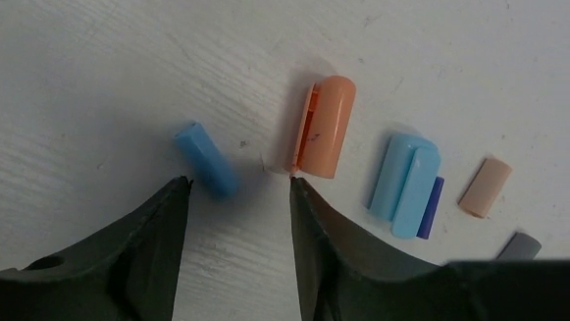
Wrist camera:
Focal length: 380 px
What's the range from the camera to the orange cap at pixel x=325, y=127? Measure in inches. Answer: 5.8 in
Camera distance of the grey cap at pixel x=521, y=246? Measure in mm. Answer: 206 mm
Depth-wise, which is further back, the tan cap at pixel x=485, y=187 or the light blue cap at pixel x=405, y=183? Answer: The tan cap
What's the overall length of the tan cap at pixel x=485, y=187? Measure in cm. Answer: 3.1 cm
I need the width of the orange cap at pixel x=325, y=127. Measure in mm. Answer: 18 mm
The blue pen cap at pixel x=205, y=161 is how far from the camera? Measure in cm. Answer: 14.8 cm
